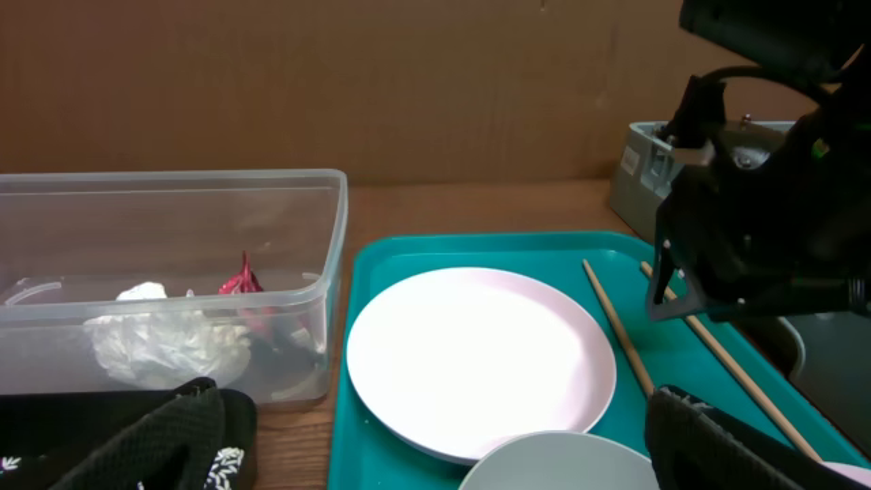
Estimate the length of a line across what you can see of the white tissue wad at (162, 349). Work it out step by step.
True size: about 8.1 cm
Endpoints: (95, 353), (248, 346)
Apparent size = sqrt((248 - 95)^2 + (353 - 346)^2) = 153 px
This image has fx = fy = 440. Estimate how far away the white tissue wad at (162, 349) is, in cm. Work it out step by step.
Depth = focal length * true size / apparent size = 440 * 8.1 / 153 = 23.3 cm
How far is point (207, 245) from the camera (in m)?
0.40
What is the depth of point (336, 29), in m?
0.50
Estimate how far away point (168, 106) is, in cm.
52.7
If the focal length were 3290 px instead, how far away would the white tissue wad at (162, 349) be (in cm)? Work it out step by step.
Depth = focal length * true size / apparent size = 3290 * 8.1 / 153 = 174.2 cm
